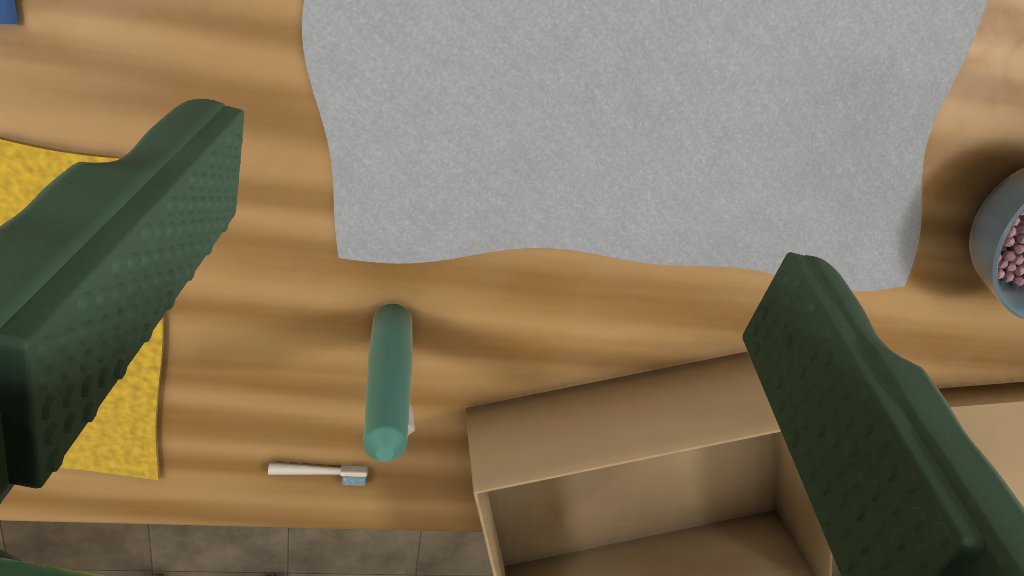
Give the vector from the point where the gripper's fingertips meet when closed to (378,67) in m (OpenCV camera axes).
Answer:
(-0.086, -0.131, 0.335)

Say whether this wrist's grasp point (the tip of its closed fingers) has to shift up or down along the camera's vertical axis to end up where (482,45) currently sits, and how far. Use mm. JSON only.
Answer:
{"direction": "up", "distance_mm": 145}

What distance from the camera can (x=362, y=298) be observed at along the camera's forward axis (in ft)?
1.811

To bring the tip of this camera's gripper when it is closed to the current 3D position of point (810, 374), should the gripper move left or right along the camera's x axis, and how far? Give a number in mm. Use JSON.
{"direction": "right", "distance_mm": 50}

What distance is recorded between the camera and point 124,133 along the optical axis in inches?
18.97

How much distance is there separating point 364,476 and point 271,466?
0.242ft

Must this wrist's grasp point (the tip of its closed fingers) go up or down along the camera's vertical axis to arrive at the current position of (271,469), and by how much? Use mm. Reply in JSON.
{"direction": "down", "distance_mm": 155}

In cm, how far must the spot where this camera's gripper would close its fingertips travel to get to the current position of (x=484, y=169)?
38.0

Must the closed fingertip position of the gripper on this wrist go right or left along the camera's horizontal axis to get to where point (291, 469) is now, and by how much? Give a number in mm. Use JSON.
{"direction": "left", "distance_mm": 177}

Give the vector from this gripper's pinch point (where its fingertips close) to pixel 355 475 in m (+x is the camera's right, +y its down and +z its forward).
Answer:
(-0.128, 0.163, 0.464)

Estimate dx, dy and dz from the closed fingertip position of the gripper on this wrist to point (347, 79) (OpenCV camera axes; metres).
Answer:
(-0.106, -0.123, 0.335)

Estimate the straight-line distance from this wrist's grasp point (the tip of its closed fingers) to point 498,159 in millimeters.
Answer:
379

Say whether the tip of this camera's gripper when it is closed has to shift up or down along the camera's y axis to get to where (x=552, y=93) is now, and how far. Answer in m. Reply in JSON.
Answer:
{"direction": "up", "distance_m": 0.119}

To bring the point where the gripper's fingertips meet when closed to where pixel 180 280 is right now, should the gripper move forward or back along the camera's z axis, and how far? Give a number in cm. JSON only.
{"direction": "back", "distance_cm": 2.9}

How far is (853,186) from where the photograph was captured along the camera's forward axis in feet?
1.825

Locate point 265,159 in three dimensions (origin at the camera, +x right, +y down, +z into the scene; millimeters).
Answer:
(-164, -85, 499)

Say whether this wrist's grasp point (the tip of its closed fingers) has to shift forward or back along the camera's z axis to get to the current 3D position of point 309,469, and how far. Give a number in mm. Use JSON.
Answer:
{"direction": "forward", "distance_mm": 459}

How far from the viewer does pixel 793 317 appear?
0.457 feet
